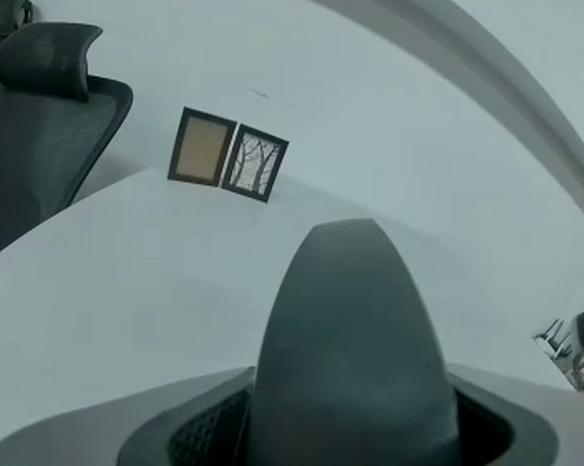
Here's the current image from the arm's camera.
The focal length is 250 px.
<question>Check: the spot at (146, 123) nearer than 160 cm to camera? True or false?</question>
<answer>true</answer>
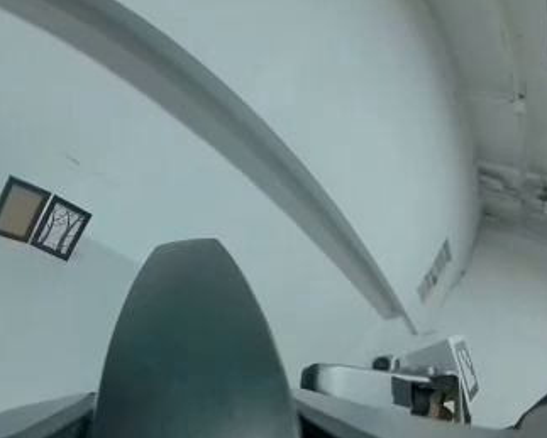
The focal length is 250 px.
<question>Check: the spot at (261, 381) nearer than 15 cm to camera? True or false?</question>
<answer>true</answer>
